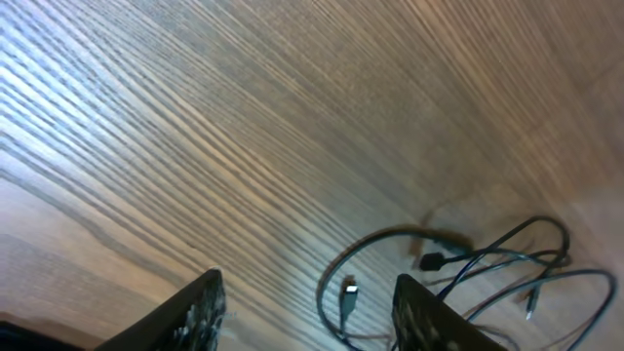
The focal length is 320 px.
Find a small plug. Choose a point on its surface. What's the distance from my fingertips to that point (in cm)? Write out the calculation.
Where the fingertips would meet: pixel (309, 288), depth ≈ 9.5 cm
Small plug: pixel (432, 261), depth ≈ 25.8 cm
Ahead = object depth - fingertip depth = 25.8 - 9.5 = 16.3 cm
Right of the fingertips ≈ 9.9 cm
Down from the fingertips ≈ 3.6 cm
Distance = √(ahead² + right² + down²) = √(16.3² + 9.9² + 3.6²) = 19.4 cm
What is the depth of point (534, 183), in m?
0.234
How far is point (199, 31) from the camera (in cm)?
16.4
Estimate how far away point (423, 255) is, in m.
0.254
